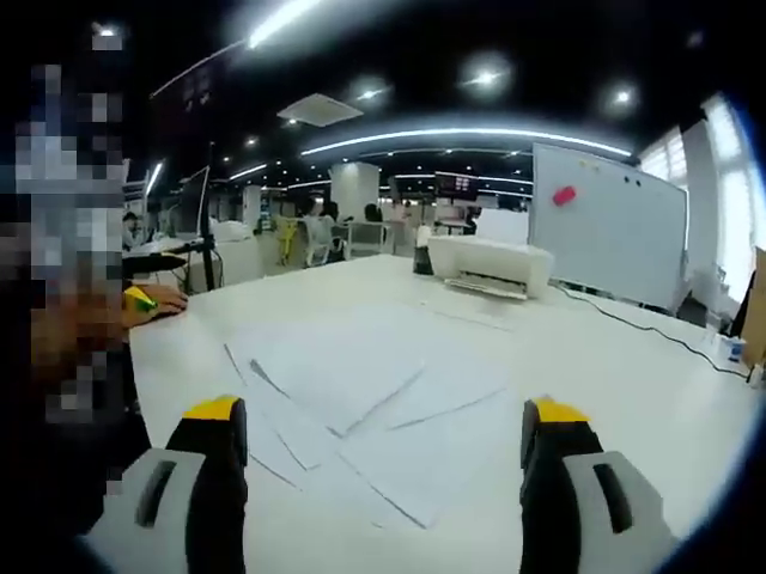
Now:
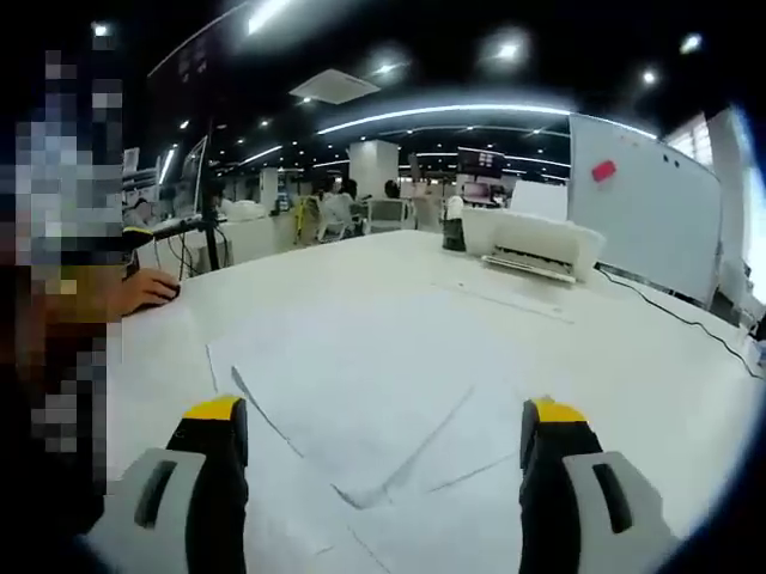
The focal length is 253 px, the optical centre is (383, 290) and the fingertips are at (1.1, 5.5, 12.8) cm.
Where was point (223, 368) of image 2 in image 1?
[243, 363]
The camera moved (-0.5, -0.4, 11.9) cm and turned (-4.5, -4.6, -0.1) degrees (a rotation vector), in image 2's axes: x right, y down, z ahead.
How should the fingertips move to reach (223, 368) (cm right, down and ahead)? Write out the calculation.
In image 1: (243, 363)
Lens distortion: too large to triangulate
Depth by eye ≈ 21.9 cm
Right of the camera ≈ -17.0 cm
Down from the camera ≈ 8.3 cm
Offset = (right, down, depth) − fingertips = (-17.0, 8.3, 21.9) − (1.1, 5.5, 12.8) = (-18.1, 2.8, 9.1) cm
Between the fingers? no
